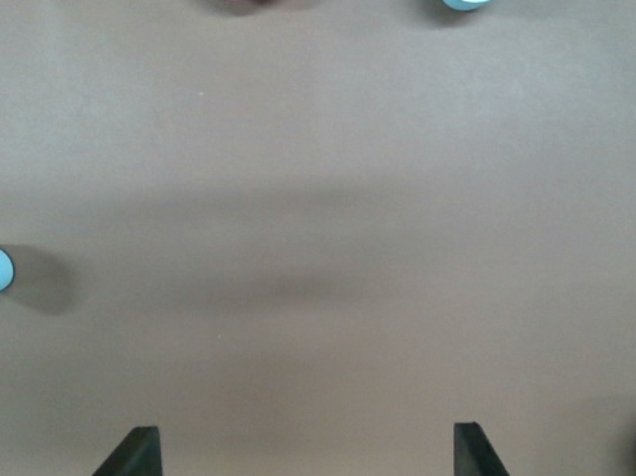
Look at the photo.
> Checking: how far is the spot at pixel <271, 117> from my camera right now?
53.3cm.
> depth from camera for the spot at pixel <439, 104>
50.0cm.
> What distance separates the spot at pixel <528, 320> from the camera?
53.1cm.
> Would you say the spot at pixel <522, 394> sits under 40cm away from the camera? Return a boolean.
False
